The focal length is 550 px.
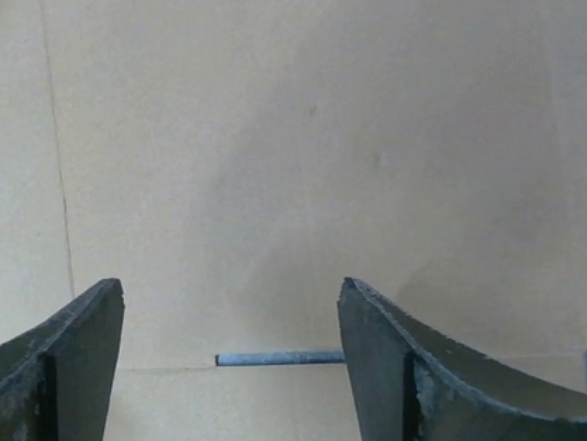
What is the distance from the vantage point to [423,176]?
0.183 meters

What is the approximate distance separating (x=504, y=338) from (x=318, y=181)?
0.253 ft

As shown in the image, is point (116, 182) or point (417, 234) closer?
point (417, 234)

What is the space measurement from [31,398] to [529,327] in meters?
0.147

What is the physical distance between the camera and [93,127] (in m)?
0.215

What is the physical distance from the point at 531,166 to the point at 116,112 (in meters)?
0.149

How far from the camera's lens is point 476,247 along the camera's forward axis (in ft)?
0.586

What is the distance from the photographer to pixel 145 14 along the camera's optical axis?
0.208m

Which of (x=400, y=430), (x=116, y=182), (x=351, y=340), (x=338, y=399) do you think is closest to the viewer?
(x=400, y=430)

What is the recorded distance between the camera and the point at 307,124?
19.2 centimetres

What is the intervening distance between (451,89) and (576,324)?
8.1 centimetres

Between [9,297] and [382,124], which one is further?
[9,297]

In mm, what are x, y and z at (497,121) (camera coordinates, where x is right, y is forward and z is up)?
(62, 177, 30)

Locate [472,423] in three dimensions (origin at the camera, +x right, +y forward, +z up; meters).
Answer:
(0.022, 0.071, -0.026)

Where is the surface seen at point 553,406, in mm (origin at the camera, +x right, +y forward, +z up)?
(31, 70, -23)

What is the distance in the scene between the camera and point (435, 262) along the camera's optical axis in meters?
0.182

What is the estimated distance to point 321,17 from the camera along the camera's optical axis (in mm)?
190

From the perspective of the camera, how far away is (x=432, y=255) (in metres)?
0.182

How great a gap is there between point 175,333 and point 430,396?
0.138m

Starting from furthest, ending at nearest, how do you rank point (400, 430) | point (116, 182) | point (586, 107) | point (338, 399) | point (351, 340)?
point (116, 182) > point (338, 399) > point (586, 107) > point (351, 340) > point (400, 430)

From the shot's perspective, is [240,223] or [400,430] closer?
[400,430]

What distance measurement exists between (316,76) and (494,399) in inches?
5.47

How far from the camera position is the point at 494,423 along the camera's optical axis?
0.215 feet
